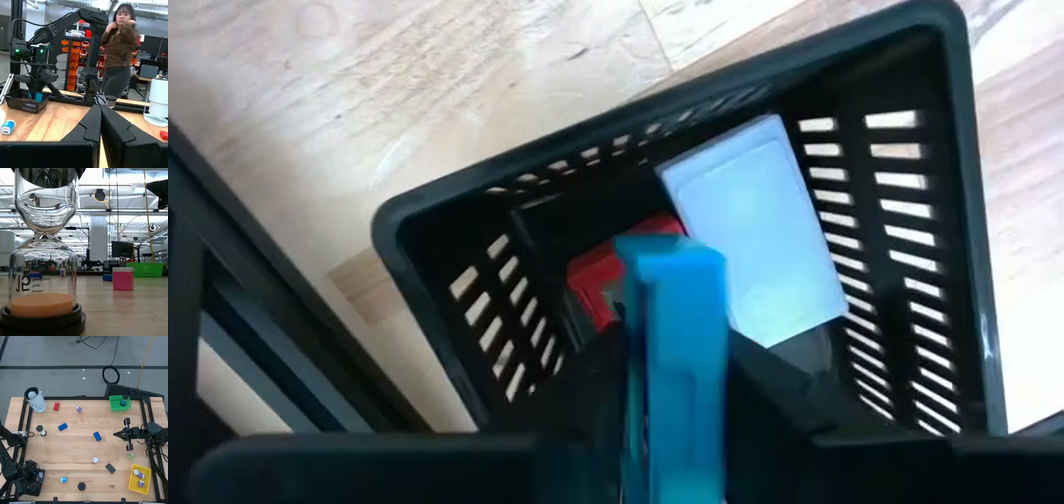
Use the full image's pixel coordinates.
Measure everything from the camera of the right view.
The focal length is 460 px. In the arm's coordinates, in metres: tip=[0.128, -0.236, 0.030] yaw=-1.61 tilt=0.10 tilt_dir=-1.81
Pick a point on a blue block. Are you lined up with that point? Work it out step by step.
Blue block: pixel (672, 302)
Going straight down, the gripper lands at: (661, 335)
Error right in the picture ≈ -0.004 m
Error up in the picture ≈ 0.022 m
Picture right, in the arm's axes = (cos(yaw), sin(yaw)) = (cos(-1.61), sin(-1.61)) = (-0.039, -0.999)
Picture up, in the arm's axes = (-sin(yaw), cos(yaw)) = (0.999, -0.039)
Move = error right · picture right + error up · picture up = -0.004 · (-0.039, -0.999) + 0.022 · (0.999, -0.039) = (0.022, 0.003) m
Goal = tip + move = (0.128, -0.236) + (0.022, 0.003) = (0.150, -0.233) m
Length of the move = √(0.022² + 0.003²) = 0.022 m
Lined up (within 0.02 m)? 0.022 ≥ 0.02, so no
